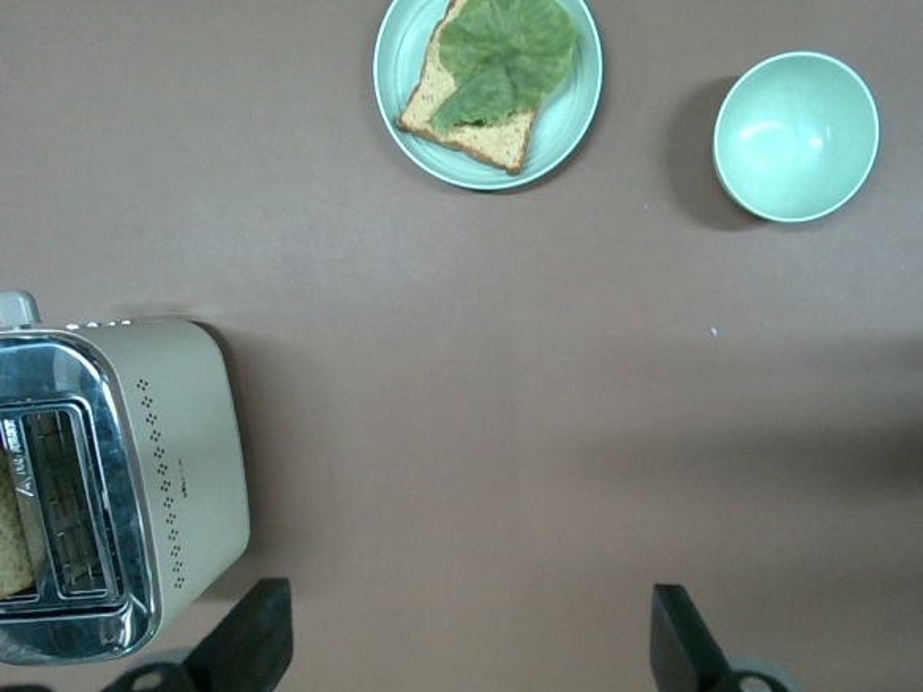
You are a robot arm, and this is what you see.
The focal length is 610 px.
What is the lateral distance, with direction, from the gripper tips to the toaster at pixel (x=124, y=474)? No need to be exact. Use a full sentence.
Relative to the jaws, the side-to-side position of the toaster at pixel (x=124, y=474) is 27 centimetres to the left.
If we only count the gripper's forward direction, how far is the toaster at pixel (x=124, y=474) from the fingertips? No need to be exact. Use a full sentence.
Measured along the approach axis, the fingertips are short of the toaster at pixel (x=124, y=474) by 27 centimetres.
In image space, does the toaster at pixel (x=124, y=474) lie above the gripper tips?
Yes.
